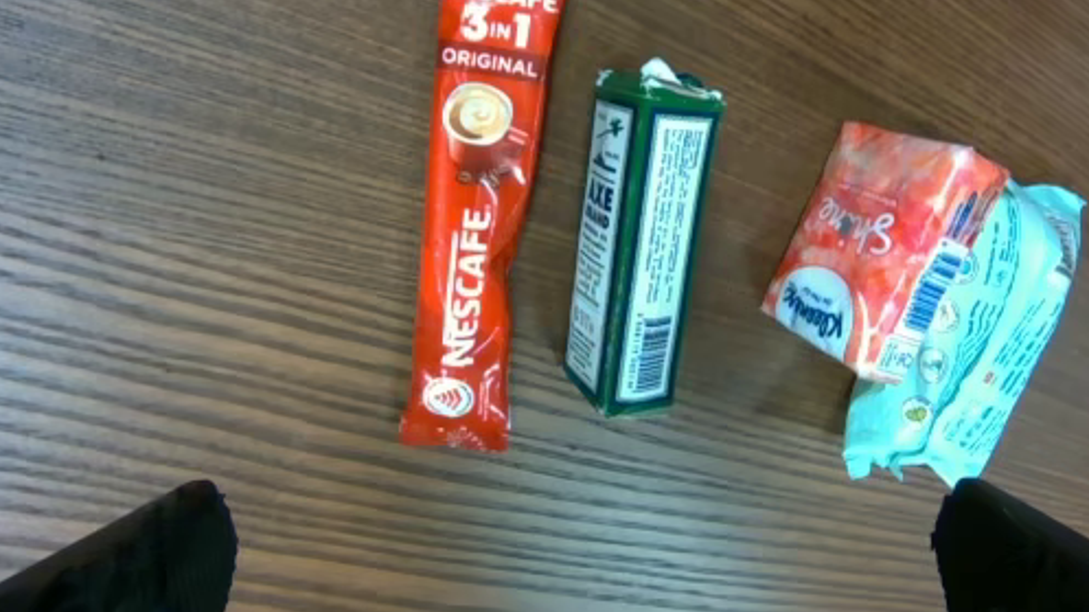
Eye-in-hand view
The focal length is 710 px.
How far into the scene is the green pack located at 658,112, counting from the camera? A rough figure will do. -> about 18cm
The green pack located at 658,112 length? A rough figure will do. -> about 10cm
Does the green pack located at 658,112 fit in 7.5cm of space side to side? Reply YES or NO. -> YES
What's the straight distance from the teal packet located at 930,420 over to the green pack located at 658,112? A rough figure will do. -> about 17cm
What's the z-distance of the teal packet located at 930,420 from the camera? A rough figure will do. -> about 26cm
